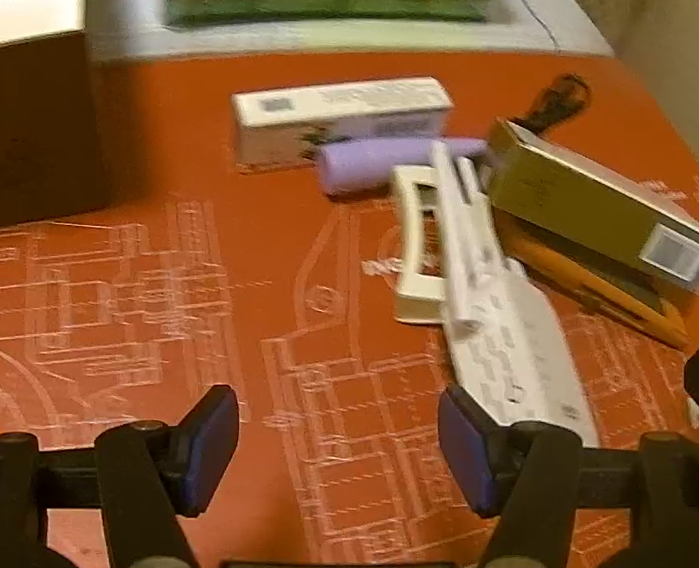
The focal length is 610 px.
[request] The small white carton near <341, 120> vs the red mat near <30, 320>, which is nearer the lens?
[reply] the red mat
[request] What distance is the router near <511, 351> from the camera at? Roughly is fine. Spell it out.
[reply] two hundred forty-four millimetres
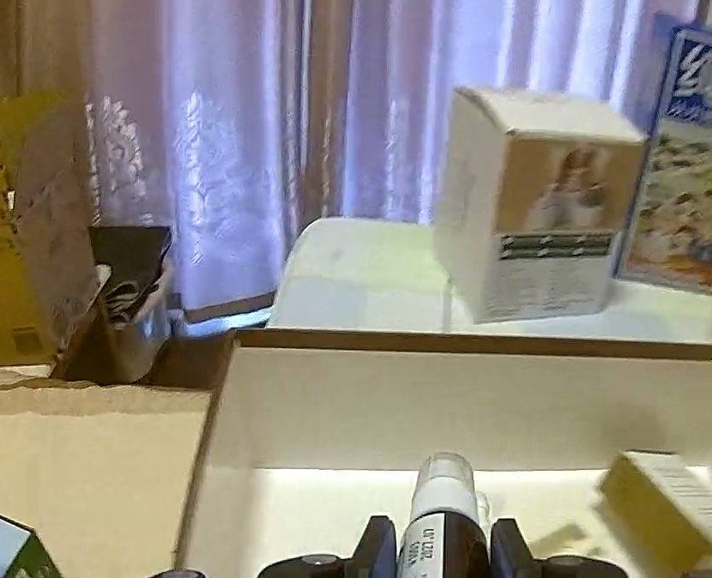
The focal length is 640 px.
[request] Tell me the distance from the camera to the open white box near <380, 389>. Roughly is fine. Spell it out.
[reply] three hundred seventy-seven millimetres
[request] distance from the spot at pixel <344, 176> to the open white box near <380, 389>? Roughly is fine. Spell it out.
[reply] one thousand two hundred three millimetres
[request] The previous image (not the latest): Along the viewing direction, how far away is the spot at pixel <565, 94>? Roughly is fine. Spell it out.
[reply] three hundred five millimetres
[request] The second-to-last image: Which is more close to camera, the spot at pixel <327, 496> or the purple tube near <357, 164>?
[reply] the spot at pixel <327, 496>
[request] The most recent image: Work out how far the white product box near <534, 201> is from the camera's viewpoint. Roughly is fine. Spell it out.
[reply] five hundred five millimetres
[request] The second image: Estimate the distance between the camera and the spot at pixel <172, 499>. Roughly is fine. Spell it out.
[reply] seven hundred twenty-five millimetres
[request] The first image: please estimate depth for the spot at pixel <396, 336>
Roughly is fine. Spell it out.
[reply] three hundred three millimetres
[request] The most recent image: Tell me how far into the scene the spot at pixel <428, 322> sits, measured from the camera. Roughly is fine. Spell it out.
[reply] five hundred sixty-seven millimetres
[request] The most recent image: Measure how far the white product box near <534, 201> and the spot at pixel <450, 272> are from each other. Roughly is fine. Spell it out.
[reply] one hundred thirty-three millimetres
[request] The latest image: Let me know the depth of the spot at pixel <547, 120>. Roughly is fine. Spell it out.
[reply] four hundred ninety-three millimetres
